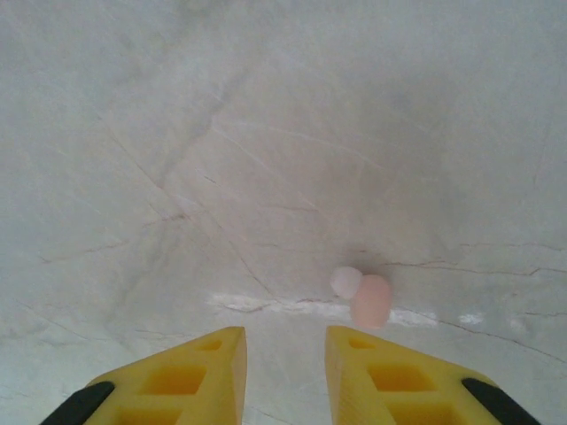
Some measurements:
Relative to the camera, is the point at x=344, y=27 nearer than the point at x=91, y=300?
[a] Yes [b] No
[a]
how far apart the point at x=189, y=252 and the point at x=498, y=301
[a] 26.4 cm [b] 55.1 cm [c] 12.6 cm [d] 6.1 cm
[c]
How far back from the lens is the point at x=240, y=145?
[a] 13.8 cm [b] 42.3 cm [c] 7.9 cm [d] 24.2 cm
[a]
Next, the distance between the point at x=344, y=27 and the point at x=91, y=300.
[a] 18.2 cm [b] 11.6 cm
[a]
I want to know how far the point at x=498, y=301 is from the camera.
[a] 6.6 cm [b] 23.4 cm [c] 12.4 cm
[c]
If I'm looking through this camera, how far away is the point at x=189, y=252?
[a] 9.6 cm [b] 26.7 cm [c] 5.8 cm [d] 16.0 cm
[d]
